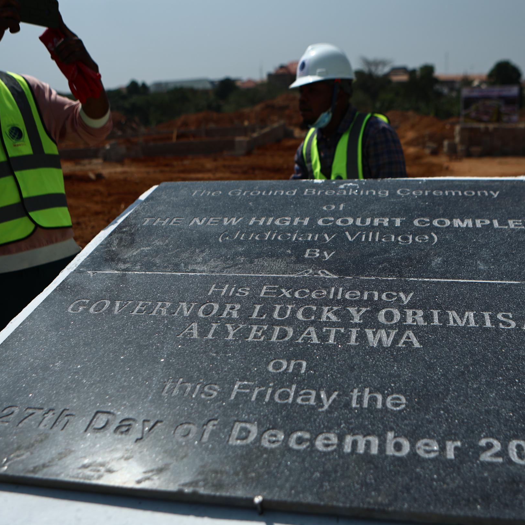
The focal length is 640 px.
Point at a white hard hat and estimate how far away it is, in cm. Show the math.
Pixel: (322, 65)
Opposite edges: (298, 71), (348, 60)
Size in the image = √((348 − 298)² + (71 − 60)²) = 51 px
Physical size ≈ 22.8 cm
Depth = focal length × physical size / size in the image = 640 × 22.8 / 51 = 286.1 cm
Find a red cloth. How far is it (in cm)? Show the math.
Pixel: (74, 71)
Opposite edges: (44, 31), (95, 97)
Size in the image = √((95 − 44)² + (97 − 31)²) = 83 px
Physical size ≈ 28.8 cm
Depth = focal length × physical size / size in the image = 640 × 28.8 / 83 = 222.1 cm
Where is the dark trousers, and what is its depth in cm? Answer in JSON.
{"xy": [9, 293], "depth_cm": 226.0}
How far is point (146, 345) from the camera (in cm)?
166.1
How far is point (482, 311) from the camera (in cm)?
168.1
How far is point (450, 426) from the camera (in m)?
1.399
